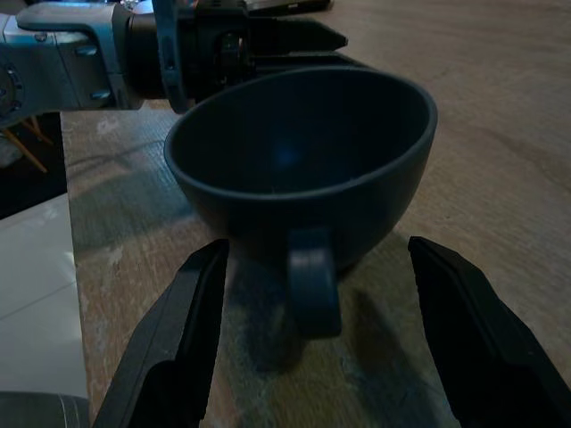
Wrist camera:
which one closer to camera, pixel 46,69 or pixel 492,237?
pixel 492,237

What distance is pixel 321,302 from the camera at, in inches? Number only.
3.3

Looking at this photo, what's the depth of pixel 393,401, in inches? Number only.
4.3

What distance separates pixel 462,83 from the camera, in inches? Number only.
9.8

